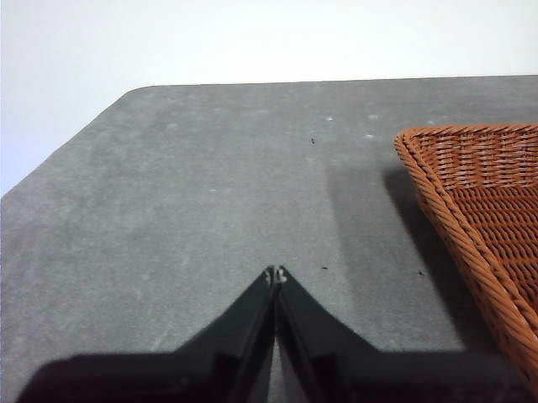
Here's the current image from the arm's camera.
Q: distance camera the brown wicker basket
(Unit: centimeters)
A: The brown wicker basket sits about 37.9 cm away.
